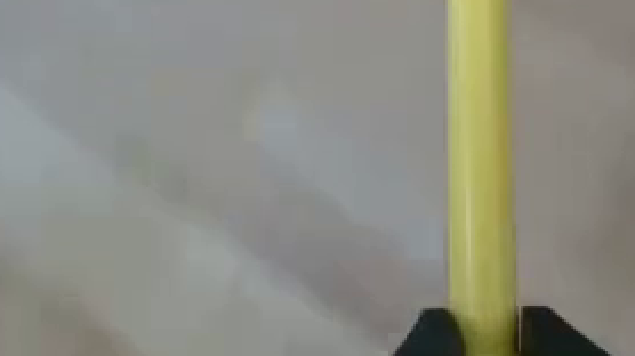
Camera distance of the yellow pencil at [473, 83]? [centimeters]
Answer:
about 9.2 cm
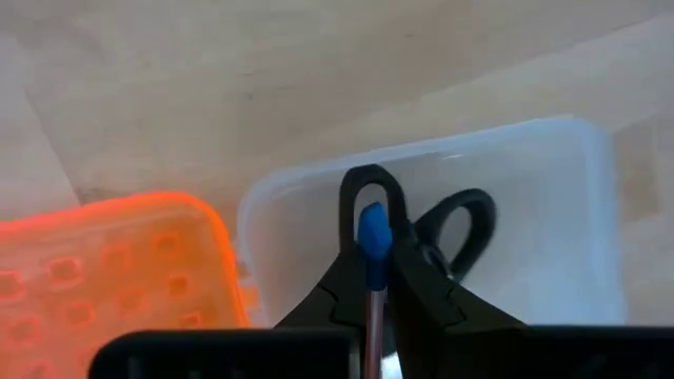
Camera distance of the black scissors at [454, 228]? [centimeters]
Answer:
about 14.9 cm
